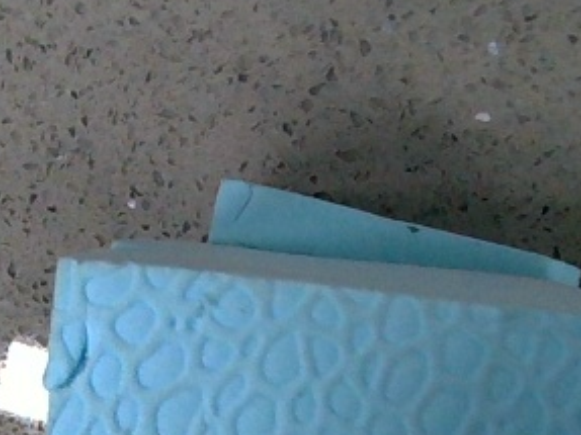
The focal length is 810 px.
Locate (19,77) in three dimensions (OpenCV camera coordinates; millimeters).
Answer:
(-61, -31, 181)

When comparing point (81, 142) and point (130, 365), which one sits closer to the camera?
point (130, 365)

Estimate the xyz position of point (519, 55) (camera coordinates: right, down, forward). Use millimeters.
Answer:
(49, -35, 179)

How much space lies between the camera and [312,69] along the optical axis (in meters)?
0.180

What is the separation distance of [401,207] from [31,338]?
0.291 feet

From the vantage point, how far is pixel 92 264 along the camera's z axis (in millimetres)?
66

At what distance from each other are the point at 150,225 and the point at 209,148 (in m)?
0.022

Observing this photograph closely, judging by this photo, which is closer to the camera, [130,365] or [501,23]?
[130,365]

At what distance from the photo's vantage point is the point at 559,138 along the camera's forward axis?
178mm

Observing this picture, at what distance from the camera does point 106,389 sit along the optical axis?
0.215 feet

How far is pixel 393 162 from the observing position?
0.587ft

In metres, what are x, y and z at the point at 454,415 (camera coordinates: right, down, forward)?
(0.013, 0.016, 0.065)

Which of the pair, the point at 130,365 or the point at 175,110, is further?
the point at 175,110

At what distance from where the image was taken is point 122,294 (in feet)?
0.216

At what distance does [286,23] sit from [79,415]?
0.130 meters

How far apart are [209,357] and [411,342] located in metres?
0.017

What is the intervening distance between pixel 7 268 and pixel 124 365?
0.414ft

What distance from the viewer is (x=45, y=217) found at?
18.1 centimetres

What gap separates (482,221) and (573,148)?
0.025m

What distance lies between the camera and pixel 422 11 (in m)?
0.179

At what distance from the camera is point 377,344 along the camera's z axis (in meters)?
0.065
